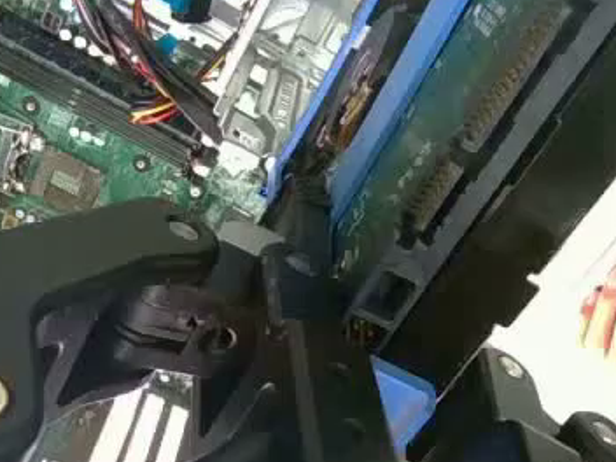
- depth reading for the surface at <111, 254> (cm): 9.5
- the surface at <476, 223> depth from viewpoint (cm): 10.6
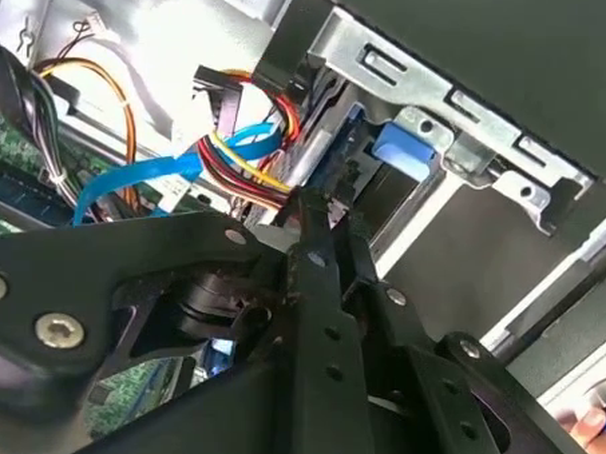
- depth reading for the surface at <391, 249> (cm): 17.1
- the surface at <526, 291> depth from viewpoint (cm): 16.5
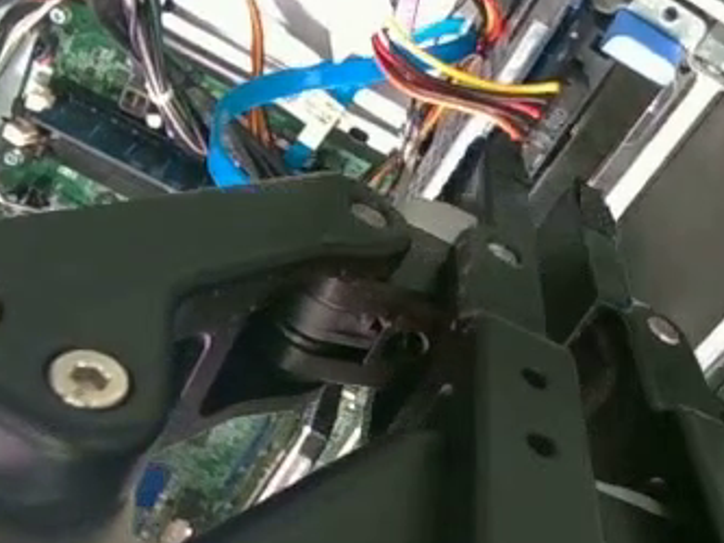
- depth reading for the surface at <125, 172> (cm): 35.7
- the surface at <353, 133> depth from viewpoint (cm): 36.4
